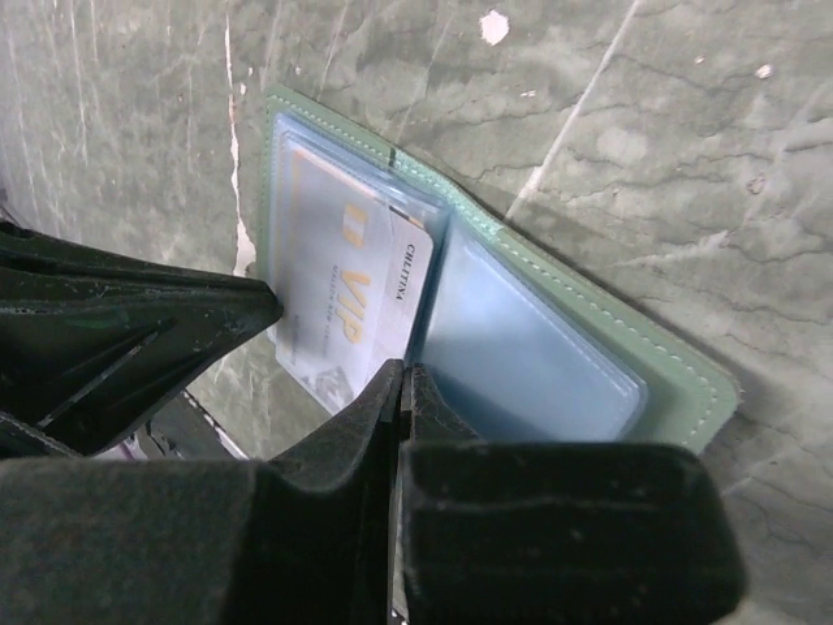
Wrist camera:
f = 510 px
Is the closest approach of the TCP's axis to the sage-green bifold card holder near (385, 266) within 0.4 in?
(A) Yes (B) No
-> (B) No
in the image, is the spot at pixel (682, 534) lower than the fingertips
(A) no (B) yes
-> (B) yes
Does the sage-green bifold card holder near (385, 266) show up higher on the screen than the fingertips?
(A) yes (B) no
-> (A) yes
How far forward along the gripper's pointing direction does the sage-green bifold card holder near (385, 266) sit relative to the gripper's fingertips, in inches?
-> 0.7 in
